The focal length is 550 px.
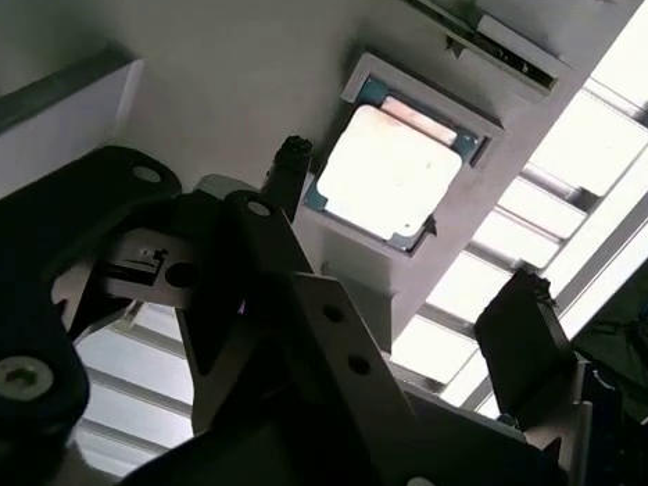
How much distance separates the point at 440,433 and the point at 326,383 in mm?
20

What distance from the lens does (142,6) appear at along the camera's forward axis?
195 mm

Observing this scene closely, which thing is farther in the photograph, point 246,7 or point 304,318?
point 246,7

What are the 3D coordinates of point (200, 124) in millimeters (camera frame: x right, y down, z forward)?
(-46, -44, 213)

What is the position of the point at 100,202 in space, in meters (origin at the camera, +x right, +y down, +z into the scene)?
(-0.036, -0.007, 0.094)

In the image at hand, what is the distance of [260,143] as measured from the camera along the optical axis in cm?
21.5

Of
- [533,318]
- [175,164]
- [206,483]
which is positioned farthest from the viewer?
[175,164]

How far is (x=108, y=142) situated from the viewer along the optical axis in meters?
0.218

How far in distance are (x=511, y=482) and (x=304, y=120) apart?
15.8 centimetres

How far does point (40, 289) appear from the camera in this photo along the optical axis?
0.074 metres

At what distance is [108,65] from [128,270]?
4.65 inches

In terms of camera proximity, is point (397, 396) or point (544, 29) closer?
point (397, 396)

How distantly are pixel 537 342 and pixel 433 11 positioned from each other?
10.4 cm

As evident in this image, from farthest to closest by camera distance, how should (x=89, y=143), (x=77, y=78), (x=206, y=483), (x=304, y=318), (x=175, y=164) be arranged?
(x=175, y=164) > (x=89, y=143) > (x=77, y=78) > (x=304, y=318) > (x=206, y=483)

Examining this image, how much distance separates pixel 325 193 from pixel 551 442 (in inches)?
5.06

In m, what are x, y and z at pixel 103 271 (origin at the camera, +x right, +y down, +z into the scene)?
(-0.037, 0.005, 0.097)

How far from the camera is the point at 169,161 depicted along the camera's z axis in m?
0.222

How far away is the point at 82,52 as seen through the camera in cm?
20.6

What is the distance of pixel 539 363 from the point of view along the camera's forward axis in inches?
4.85

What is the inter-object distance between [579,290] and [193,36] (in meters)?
0.192

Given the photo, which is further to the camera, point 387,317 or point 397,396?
point 387,317

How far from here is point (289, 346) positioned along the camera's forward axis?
84mm

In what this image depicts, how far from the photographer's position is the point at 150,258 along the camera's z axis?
10.0cm
